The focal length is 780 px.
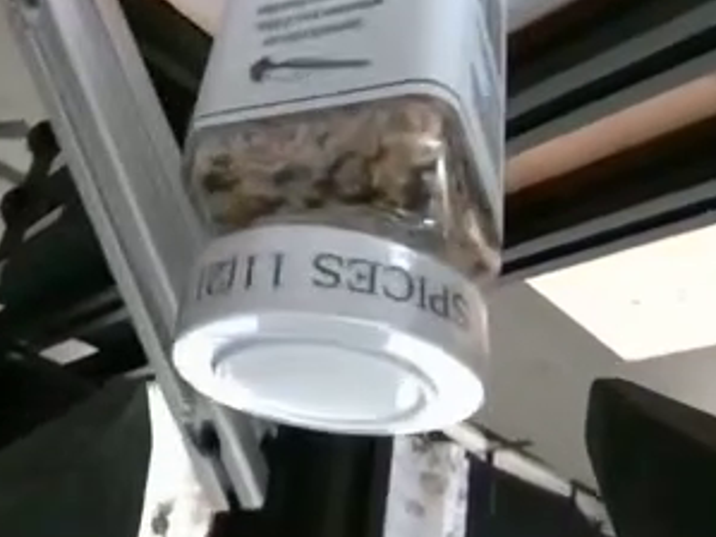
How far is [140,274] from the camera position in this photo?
18.0 centimetres

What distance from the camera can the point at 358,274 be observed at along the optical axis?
0.098 metres

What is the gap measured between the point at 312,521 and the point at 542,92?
11.3 cm

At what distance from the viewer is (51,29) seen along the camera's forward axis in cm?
18.0

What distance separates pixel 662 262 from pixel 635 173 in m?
0.050

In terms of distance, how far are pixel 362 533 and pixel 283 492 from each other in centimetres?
1.9

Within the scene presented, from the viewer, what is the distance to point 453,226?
11.0cm

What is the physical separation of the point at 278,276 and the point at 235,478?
8.9 centimetres

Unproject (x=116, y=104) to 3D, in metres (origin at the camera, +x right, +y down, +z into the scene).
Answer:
(-0.058, -0.039, 0.183)

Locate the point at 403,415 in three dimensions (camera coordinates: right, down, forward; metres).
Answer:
(0.007, 0.023, 0.121)

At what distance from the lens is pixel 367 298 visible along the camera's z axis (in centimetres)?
9.9

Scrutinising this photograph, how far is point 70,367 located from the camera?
0.391m

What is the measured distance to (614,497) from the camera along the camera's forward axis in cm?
10.0

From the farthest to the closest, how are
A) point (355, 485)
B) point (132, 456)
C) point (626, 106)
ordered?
point (626, 106) > point (355, 485) > point (132, 456)

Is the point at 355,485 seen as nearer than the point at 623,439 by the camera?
No

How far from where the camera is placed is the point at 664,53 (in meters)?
0.182

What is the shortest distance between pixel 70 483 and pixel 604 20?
158 mm

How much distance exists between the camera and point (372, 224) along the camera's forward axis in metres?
0.102

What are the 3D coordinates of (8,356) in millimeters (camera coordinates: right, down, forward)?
(-177, 44, 380)

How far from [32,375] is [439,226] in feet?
1.082

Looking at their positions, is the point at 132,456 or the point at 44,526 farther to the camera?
the point at 132,456

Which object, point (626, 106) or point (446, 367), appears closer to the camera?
point (446, 367)

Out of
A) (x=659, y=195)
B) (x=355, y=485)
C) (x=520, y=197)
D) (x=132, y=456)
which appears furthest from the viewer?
(x=520, y=197)
